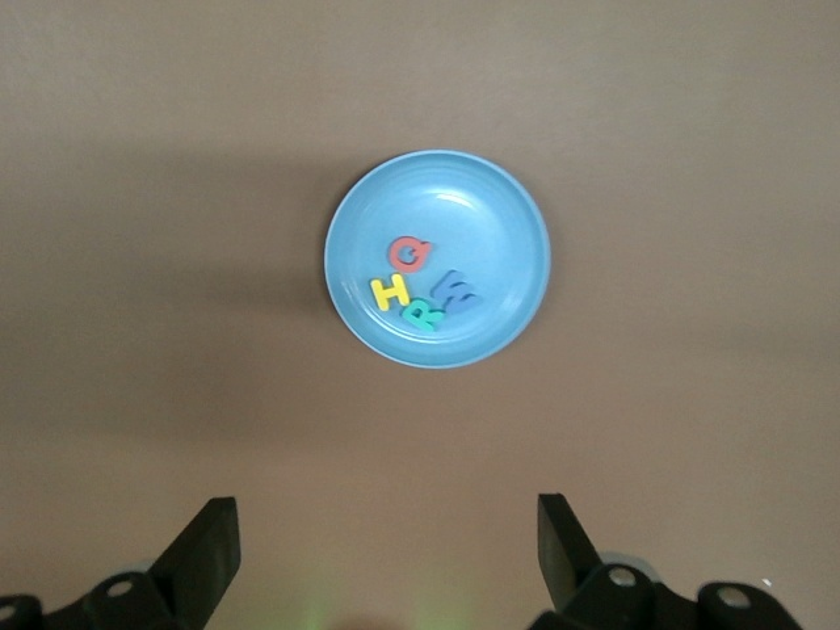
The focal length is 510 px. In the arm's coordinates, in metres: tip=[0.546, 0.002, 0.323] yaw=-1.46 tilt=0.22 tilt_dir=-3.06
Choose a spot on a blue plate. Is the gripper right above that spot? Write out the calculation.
Blue plate: pixel (439, 252)
Spot straight below the gripper: (409, 266)
Gap right in the picture ≈ 0.027 m
Gap up in the picture ≈ 0.012 m
Picture right, in the arm's axes = (cos(yaw), sin(yaw)) = (cos(-1.46), sin(-1.46)) = (0.111, -0.994)
Picture up, in the arm's axes = (-sin(yaw), cos(yaw)) = (0.994, 0.111)
Move = gap right * picture right + gap up * picture up = 0.027 * (0.111, -0.994) + 0.012 * (0.994, 0.111) = (0.015, -0.026) m
Goal = tip + move = (0.546, 0.002) + (0.015, -0.026) = (0.561, -0.024) m
Distance to move = sqrt(0.015^2 + (-0.026)^2) = 0.030 m
Lined up (within 0.02 m)? 0.030 >= 0.02, so no
